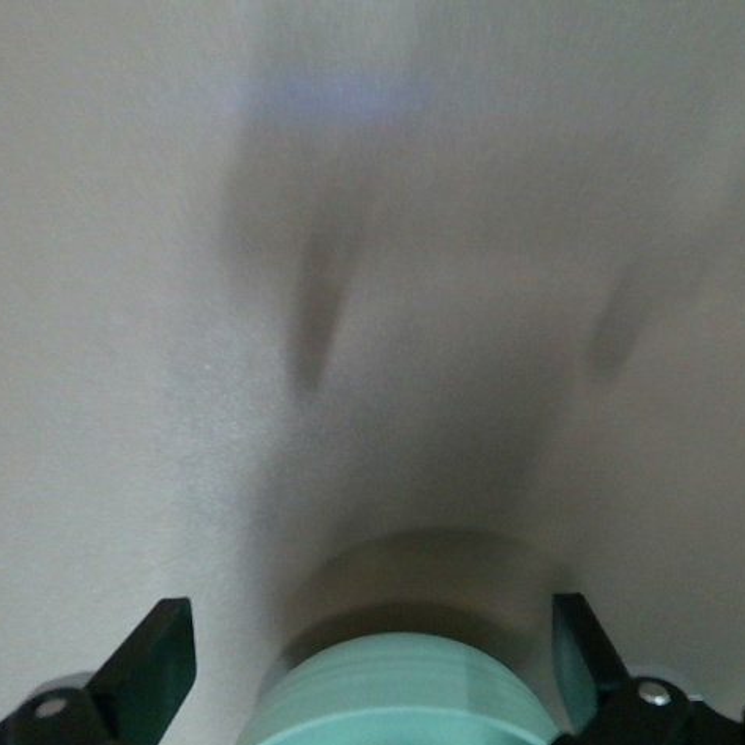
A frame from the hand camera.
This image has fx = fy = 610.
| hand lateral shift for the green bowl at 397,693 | 0.006m right |
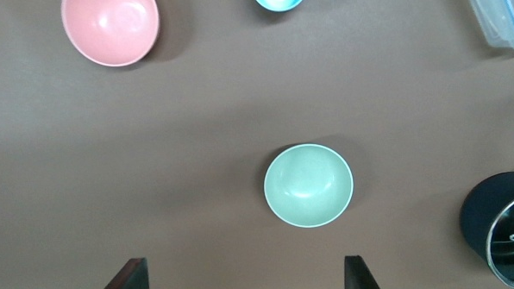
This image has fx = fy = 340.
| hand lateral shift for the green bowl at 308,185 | 0.079m right |
